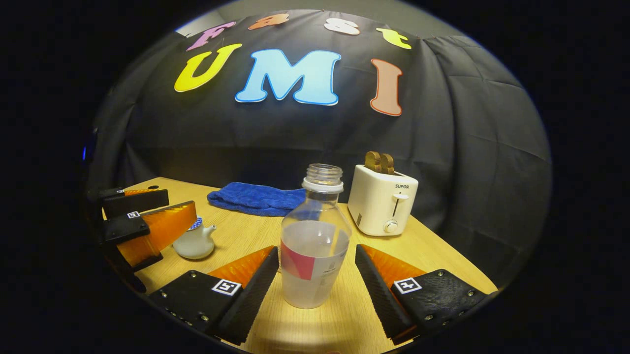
- the teapot at x=194, y=243 depth: 0.159 metres.
- farther one between the spot at pixel x=185, y=155 and the white toaster at x=383, y=204: The spot at pixel x=185, y=155.
- distance from the white toaster at x=383, y=204 to the teapot at x=194, y=243: 0.351 metres.
- depth difference (the spot at pixel x=437, y=188 farther than the spot at pixel x=334, y=180): 0.415 metres.
- the spot at pixel x=222, y=130 depth (from camera): 0.435 metres.
